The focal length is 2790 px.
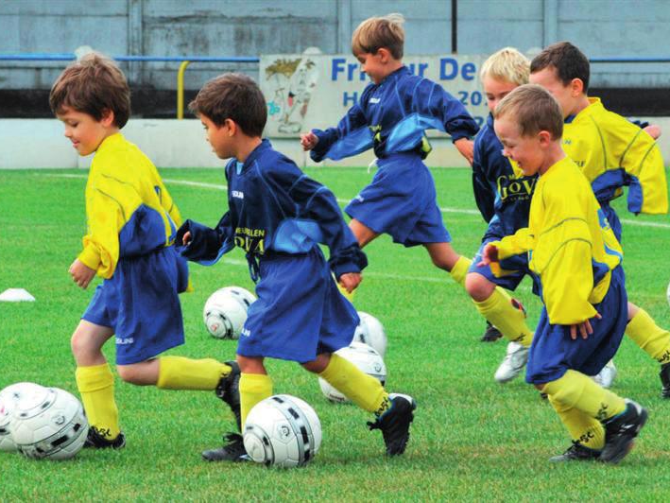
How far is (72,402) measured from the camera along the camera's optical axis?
10.7 metres

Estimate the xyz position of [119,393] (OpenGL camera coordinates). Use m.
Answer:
(-1.02, -0.67, -13.15)

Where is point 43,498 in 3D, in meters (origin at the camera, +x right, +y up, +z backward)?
(-0.98, -0.83, -9.39)

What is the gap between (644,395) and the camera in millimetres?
13065

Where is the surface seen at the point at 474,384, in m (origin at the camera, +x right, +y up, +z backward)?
(0.69, -0.65, -13.69)

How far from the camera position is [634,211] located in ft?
40.6

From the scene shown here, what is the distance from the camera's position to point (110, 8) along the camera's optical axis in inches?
2587

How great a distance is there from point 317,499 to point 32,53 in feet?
187

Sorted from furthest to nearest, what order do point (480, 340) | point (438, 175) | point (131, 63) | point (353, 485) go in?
point (131, 63) → point (438, 175) → point (480, 340) → point (353, 485)

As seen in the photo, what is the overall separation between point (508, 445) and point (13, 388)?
6.44ft

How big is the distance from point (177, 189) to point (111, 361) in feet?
71.2

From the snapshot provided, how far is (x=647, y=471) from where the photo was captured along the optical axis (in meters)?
10.00

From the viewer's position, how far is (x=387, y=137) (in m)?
16.5

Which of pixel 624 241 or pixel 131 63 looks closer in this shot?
pixel 624 241

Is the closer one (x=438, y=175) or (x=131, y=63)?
(x=438, y=175)

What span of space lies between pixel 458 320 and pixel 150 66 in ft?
154

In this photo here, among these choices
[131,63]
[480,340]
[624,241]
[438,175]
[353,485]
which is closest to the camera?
[353,485]

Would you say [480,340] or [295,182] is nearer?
[295,182]

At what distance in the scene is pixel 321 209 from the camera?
1021 cm

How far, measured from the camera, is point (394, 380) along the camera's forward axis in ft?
45.8

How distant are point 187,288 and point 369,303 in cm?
789

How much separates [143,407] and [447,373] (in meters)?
2.21

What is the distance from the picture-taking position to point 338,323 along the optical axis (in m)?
10.6
